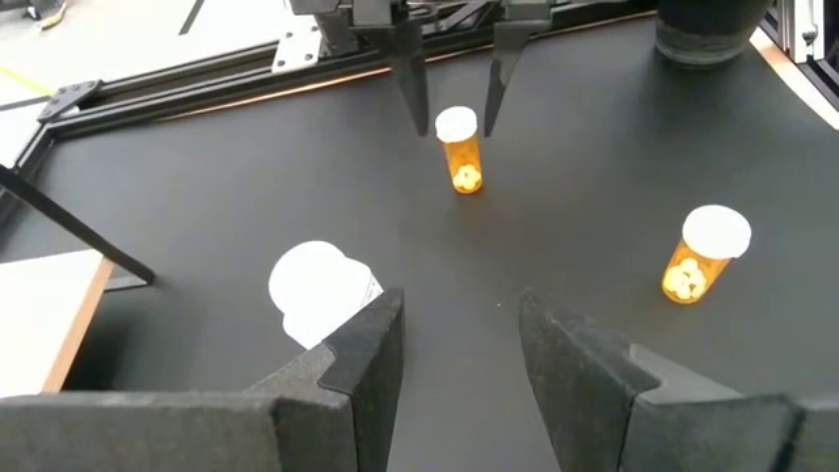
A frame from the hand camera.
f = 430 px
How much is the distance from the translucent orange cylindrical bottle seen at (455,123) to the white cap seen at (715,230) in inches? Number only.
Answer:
6.1
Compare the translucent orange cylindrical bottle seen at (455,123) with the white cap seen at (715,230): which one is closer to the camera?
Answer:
white cap
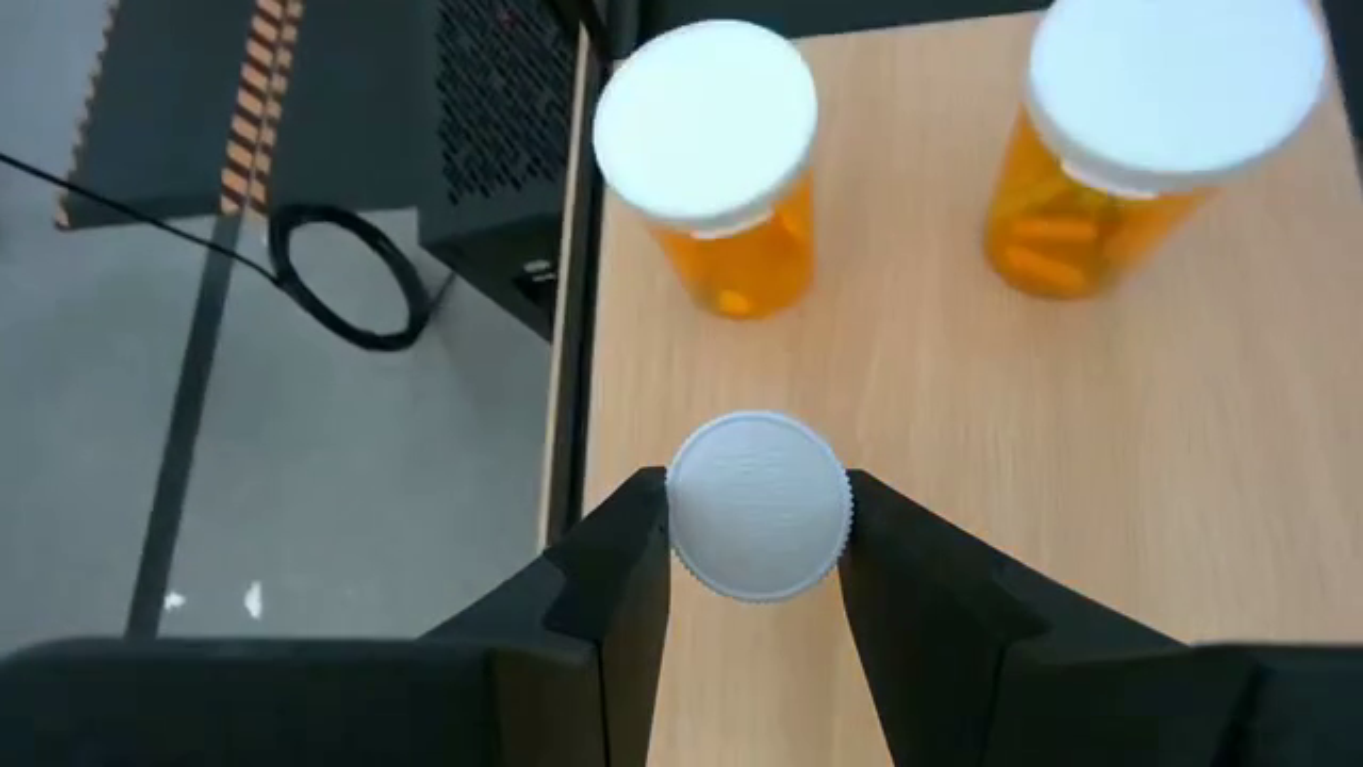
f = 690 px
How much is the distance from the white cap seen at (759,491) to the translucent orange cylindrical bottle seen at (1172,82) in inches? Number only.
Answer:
3.9
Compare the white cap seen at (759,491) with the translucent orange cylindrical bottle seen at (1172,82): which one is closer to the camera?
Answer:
white cap
